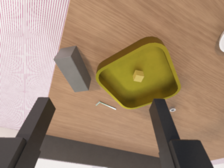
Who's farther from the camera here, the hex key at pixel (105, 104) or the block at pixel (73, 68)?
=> I'd go with the hex key.
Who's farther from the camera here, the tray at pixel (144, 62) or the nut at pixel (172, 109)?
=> I'd go with the nut.
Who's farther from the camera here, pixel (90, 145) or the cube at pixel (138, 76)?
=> I'd go with pixel (90, 145).
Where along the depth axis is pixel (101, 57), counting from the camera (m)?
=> Around 0.298 metres.
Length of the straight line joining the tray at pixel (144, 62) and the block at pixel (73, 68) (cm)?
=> Roughly 17.4 centimetres in a straight line.
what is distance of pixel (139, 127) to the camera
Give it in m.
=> 0.566 metres.
